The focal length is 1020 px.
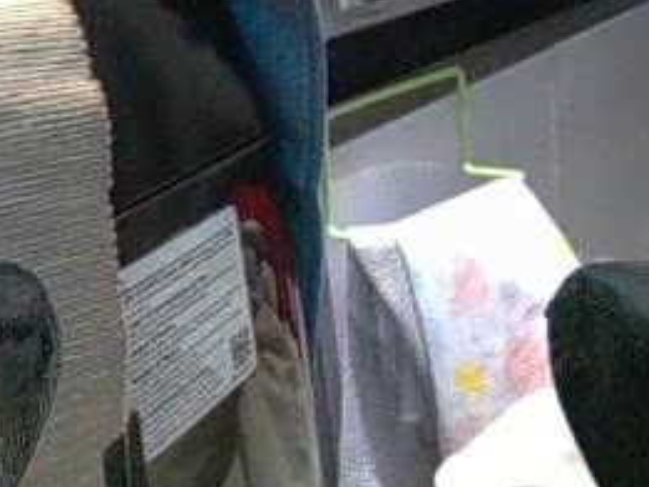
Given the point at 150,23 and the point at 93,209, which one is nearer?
the point at 93,209

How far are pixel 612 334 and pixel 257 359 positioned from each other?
0.21m

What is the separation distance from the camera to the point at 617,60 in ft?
3.31

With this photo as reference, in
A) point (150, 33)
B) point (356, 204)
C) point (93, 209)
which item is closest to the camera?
point (93, 209)

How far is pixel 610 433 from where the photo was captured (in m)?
0.10

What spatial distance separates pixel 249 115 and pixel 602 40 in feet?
2.49

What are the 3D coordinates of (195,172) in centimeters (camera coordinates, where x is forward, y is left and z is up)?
(26.4, 3.5, 1.8)

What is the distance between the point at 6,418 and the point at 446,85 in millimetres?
723

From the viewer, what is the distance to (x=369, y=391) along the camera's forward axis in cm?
69.3

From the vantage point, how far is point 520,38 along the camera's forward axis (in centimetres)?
86.7

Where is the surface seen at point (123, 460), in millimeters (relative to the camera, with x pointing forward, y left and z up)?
(240, 49, -52)

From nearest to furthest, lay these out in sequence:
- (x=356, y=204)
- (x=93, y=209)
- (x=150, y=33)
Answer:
(x=93, y=209), (x=150, y=33), (x=356, y=204)

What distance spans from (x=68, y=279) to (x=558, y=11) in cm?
77.0

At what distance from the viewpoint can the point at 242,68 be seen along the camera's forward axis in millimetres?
292

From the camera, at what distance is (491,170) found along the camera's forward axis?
81.5 centimetres

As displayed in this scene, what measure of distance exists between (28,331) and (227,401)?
19.7cm

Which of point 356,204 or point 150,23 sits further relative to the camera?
point 356,204

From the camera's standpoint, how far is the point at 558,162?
0.95 metres

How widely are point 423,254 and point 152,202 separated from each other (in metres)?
0.44

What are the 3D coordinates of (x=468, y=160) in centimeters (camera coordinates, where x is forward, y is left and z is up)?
(82.8, -11.3, 6.6)

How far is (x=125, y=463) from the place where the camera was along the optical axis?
241 millimetres

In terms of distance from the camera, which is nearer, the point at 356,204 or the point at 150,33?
the point at 150,33

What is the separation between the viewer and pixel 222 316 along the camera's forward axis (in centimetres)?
27.9
